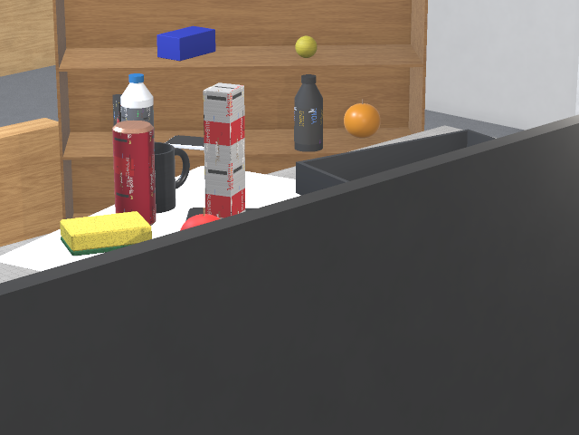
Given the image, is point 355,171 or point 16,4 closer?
point 355,171

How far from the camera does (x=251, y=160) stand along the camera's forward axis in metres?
3.324

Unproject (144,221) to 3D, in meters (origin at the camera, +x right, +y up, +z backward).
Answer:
(-0.183, -0.005, -1.977)

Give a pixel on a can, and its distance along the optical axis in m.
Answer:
(135, 169), 2.007 m

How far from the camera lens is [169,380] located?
1.212 m

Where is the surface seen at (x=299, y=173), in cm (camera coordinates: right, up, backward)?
(1.4, 6.1, -216.9)

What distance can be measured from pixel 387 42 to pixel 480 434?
1.829 meters

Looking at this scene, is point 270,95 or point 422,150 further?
point 270,95

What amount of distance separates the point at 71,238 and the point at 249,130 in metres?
1.391

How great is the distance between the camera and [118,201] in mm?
2031

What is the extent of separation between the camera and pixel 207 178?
196.2 centimetres

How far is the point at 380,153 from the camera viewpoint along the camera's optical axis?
224.6 cm

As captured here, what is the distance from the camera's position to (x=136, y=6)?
320.7cm

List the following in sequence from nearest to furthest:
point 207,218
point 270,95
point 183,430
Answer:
point 183,430
point 207,218
point 270,95

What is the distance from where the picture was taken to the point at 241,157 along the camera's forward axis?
77.59 inches

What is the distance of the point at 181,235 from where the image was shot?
1.202 m

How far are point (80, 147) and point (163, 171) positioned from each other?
3.669ft

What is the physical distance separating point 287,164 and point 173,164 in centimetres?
124.0
